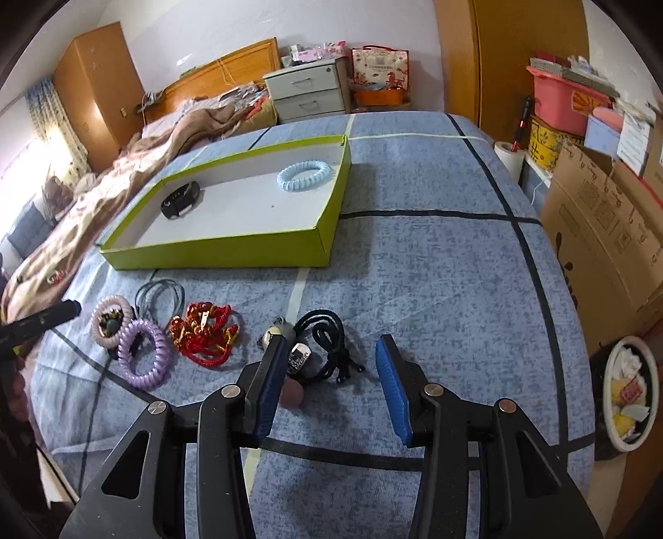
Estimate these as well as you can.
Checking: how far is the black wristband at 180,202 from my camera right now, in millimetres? 252
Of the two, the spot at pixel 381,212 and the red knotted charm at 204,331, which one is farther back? spot at pixel 381,212
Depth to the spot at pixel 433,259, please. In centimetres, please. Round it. 15
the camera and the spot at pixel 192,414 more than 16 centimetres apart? No
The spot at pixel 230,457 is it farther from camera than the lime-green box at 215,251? No
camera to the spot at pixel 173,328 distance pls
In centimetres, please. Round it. 15
